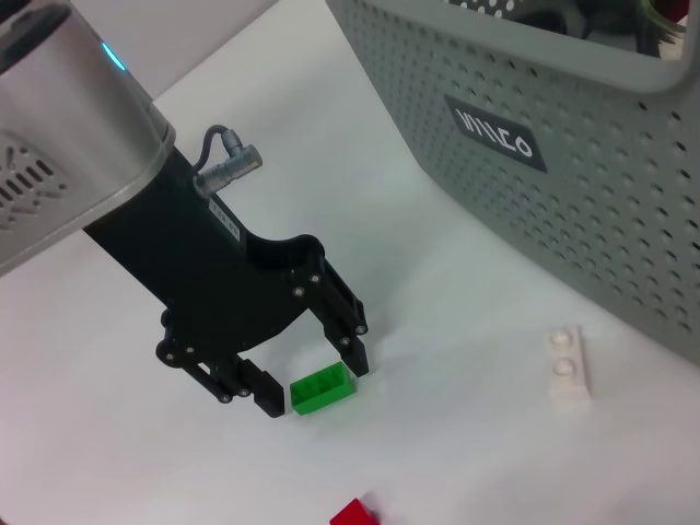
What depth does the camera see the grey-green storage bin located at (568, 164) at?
8.9 inches

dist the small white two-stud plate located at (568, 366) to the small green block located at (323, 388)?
4.9 inches

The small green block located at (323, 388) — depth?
13.7 inches

